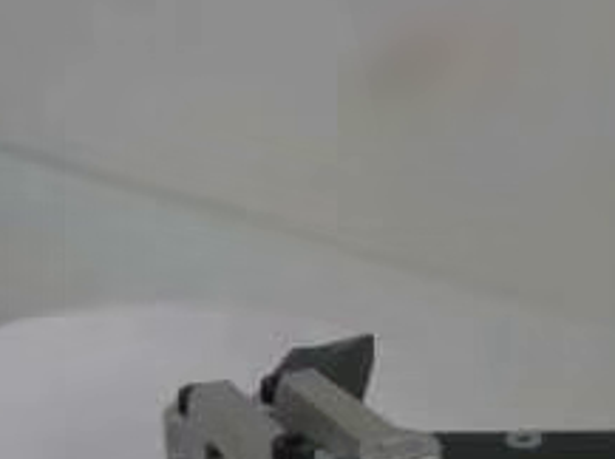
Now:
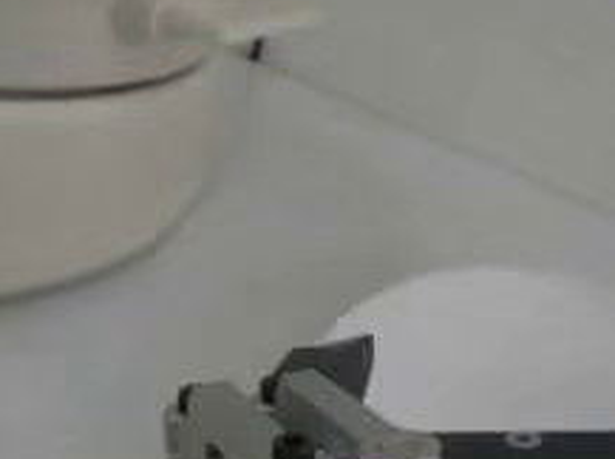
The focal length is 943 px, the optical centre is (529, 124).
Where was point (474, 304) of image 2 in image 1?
[55, 351]
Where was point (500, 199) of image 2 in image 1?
[138, 226]
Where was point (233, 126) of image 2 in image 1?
out of view
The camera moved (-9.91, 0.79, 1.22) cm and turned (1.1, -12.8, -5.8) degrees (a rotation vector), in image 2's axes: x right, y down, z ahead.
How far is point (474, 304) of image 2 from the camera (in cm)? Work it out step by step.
Match in image 1: (55, 351)
Lens distortion: small
With the camera's turn undone = (55, 351) rotated by (-1.1, 12.8, 5.8) degrees = (275, 316)
Disparity in x = 275 − 474 = -199 px
Pixels from centre = 275 − 529 = -254 px
Depth = (focal length × move right − pixels from centre × move ahead) ÷ disparity = (943 × (-9.91) − (-254) × 1.22) ÷ (-199) = (-9345.13 − (-309.88)) ÷ (-199) = -9035.25 ÷ (-199) = 45.4 cm
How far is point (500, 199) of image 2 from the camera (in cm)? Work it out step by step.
Match in image 1: (138, 226)
Lens distortion: small
With the camera's turn undone = (138, 226) rotated by (-1.1, 12.8, 5.8) degrees = (358, 210)
Disparity in x = 358 − 500 = -142 px
Pixels from centre = 358 − 529 = -171 px
Depth = (focal length × move right − pixels from centre × move ahead) ÷ disparity = (943 × (-9.91) − (-171) × 1.22) ÷ (-142) = (-9345.13 − (-208.62)) ÷ (-142) = -9136.51 ÷ (-142) = 64.3 cm
